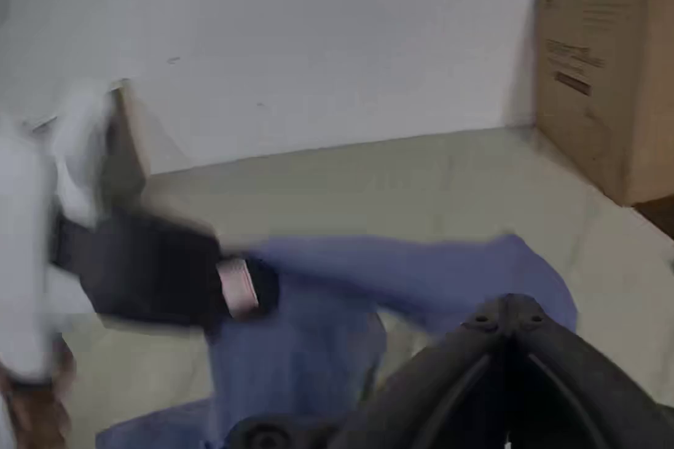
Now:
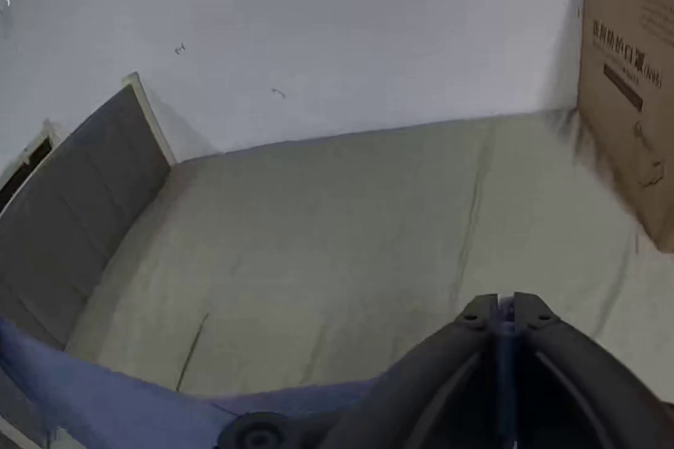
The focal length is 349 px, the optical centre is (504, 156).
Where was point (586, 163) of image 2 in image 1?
[546, 156]
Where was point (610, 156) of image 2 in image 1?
[566, 150]
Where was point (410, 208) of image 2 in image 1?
[388, 191]
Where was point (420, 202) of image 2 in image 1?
[397, 187]
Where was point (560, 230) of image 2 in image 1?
[527, 198]
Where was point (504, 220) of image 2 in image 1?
[476, 195]
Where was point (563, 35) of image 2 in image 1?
[518, 58]
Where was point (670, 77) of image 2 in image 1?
[607, 56]
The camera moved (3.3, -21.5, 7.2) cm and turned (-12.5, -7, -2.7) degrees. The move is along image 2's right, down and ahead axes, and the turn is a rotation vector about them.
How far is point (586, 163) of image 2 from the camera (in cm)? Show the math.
In image 1: (546, 156)
Lens distortion: small
With the camera's turn undone = (546, 156) rotated by (12.5, 7, 2.7) degrees = (594, 81)
Disparity in y = 81 - 163 = -82 px
Pixels from centre = 81 - 156 = -75 px
Depth = (focal length * move down - pixels from centre * move ahead) / disparity = (349 * (-21.5) - (-75) * 7.2) / (-82) = (-7503.5 - (-540)) / (-82) = -6963.5 / (-82) = 84.9 cm
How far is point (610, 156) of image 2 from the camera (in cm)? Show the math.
In image 1: (566, 150)
Lens distortion: small
With the camera's turn undone = (566, 150) rotated by (12.5, 7, 2.7) degrees = (616, 75)
Disparity in y = 75 - 156 = -81 px
Pixels from centre = 75 - 156 = -81 px
Depth = (focal length * move down - pixels from centre * move ahead) / disparity = (349 * (-21.5) - (-81) * 7.2) / (-81) = (-7503.5 - (-583.2)) / (-81) = -6920.3 / (-81) = 85.4 cm
